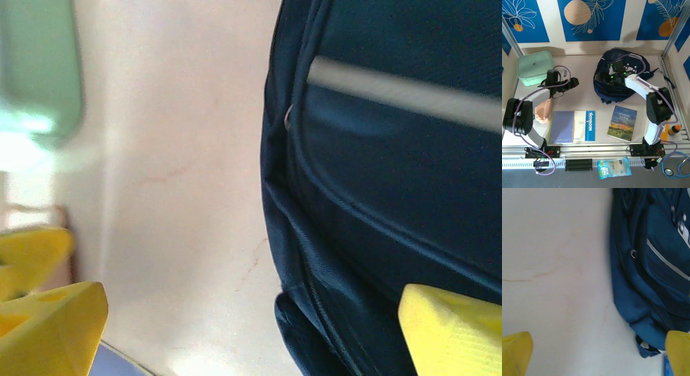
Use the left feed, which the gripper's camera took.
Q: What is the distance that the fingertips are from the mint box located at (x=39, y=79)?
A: About 38.2 cm
